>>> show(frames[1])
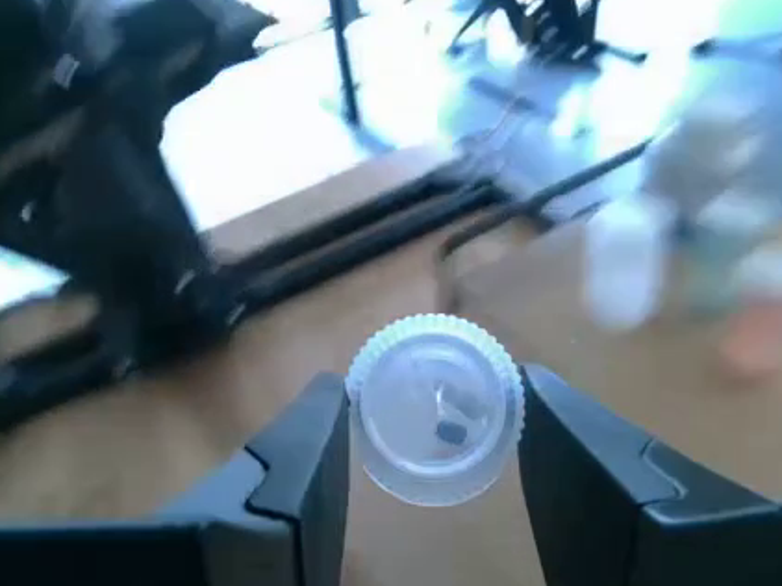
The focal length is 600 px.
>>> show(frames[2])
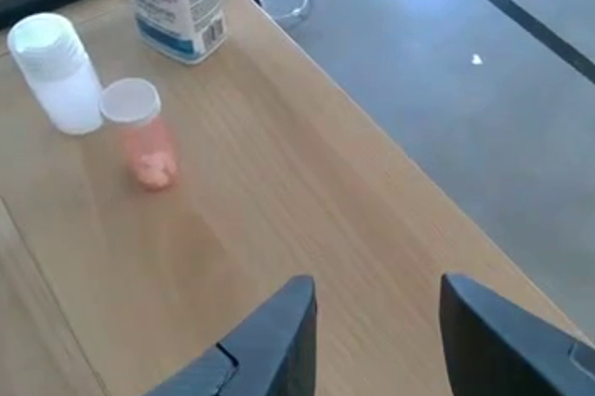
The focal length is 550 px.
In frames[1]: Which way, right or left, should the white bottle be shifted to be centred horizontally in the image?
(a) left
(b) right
a
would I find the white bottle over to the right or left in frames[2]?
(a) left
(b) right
a
